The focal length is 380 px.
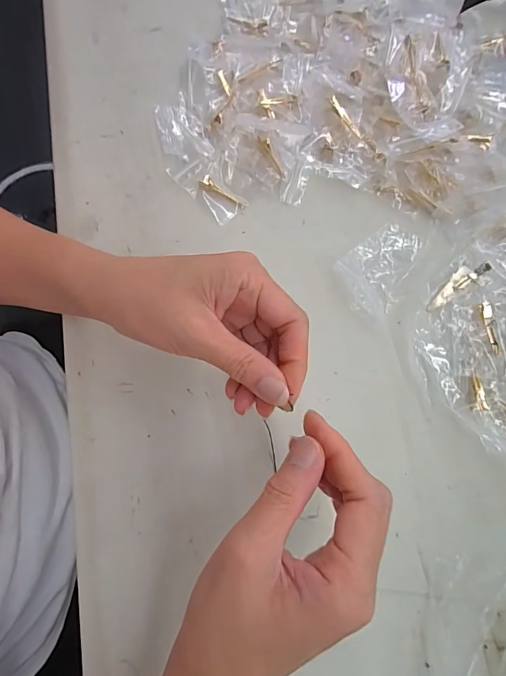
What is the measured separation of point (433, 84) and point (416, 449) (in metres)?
0.329

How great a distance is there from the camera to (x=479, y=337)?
0.307m

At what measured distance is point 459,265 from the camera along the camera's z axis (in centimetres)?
32.8

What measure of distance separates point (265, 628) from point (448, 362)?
0.783 ft

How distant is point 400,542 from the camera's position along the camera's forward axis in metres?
0.270

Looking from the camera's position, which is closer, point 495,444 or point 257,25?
point 495,444

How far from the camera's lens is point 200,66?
1.168 feet

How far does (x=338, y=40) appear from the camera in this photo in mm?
363

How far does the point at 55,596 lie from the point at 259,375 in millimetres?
312

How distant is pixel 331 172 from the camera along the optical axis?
0.341 metres

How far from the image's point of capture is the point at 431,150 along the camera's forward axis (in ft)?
1.123

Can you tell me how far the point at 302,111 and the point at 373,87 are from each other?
0.070 metres

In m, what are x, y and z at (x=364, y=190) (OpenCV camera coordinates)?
(0.099, -0.130, 0.344)

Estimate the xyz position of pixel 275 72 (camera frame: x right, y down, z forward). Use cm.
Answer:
(2.0, -23.7, 34.7)

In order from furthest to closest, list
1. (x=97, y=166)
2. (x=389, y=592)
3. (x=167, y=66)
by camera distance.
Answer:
(x=167, y=66) > (x=97, y=166) > (x=389, y=592)

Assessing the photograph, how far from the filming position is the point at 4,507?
286 mm

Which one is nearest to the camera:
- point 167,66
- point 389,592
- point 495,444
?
point 389,592

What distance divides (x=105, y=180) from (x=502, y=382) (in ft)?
1.205

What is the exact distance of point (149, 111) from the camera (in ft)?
1.124

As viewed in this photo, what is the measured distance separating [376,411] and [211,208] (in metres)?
0.216

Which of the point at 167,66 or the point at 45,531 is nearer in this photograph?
the point at 45,531

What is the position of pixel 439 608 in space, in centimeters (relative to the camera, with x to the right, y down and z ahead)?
(12.8, 18.6, 25.7)

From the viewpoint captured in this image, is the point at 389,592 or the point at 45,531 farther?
the point at 45,531
